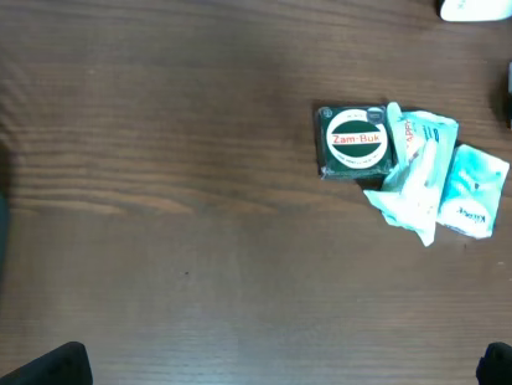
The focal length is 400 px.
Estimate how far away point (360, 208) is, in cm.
37.9
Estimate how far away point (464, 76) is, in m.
0.412
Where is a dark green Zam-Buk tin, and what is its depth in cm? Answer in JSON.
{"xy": [356, 148], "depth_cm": 36.1}
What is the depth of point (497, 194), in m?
0.364
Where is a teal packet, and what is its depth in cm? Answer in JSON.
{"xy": [477, 175], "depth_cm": 36.3}
